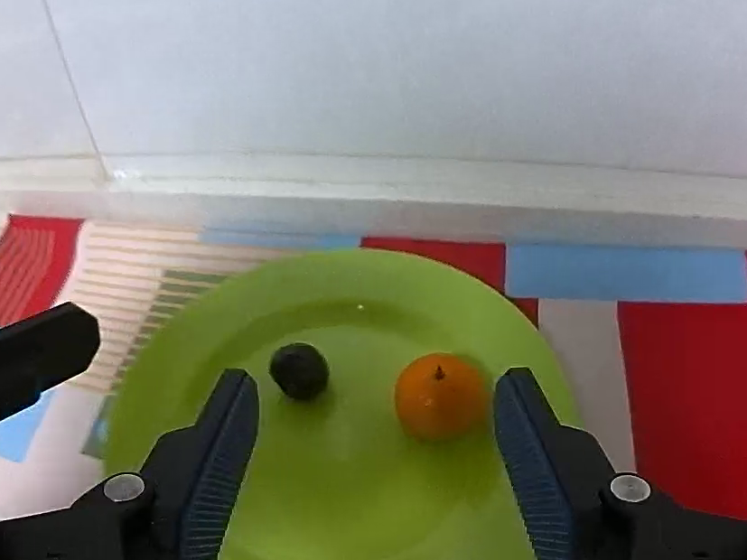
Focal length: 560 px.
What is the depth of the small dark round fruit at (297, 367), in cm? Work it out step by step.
True size ≈ 3.0 cm
Edge pixels: (281, 345), (318, 396)
Size in pixels = √((318 − 281)² + (396 − 345)²) = 63 px
Depth = focal length × true size / size in pixels = 560 × 3.0 / 63 = 26.7 cm
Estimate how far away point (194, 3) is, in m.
0.271
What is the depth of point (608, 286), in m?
0.302
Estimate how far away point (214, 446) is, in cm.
9.1
